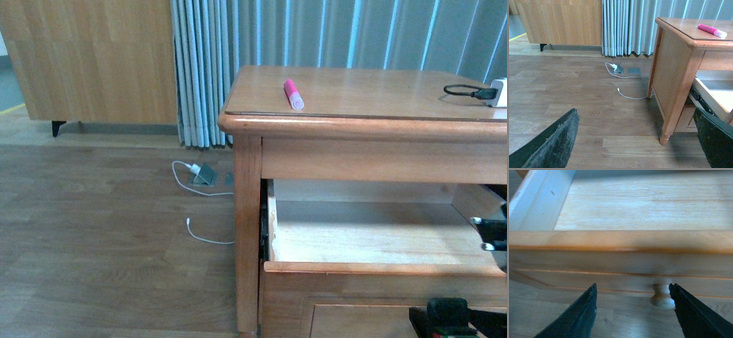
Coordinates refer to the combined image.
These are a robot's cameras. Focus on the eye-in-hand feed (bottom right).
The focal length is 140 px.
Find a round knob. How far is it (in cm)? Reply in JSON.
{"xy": [662, 297], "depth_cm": 10.8}
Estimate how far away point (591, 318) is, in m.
0.09
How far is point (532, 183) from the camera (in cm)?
18.5
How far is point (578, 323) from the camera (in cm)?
6.7
